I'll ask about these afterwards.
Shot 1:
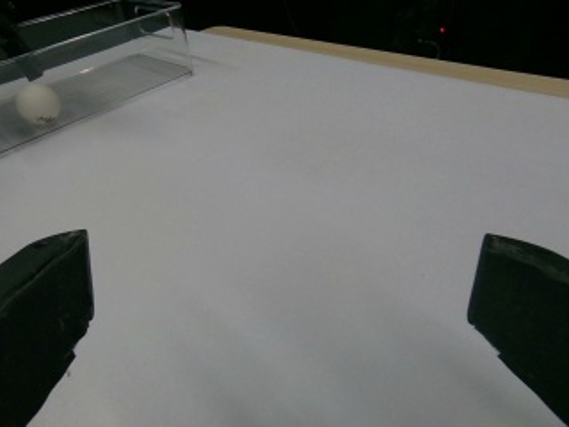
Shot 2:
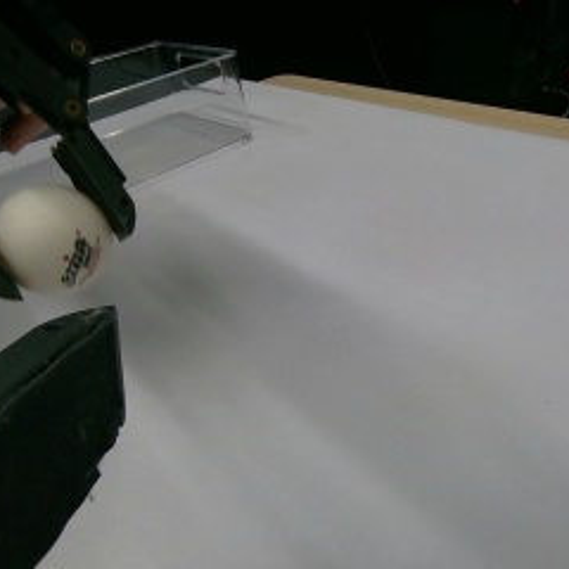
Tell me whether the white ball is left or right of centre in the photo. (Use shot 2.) left
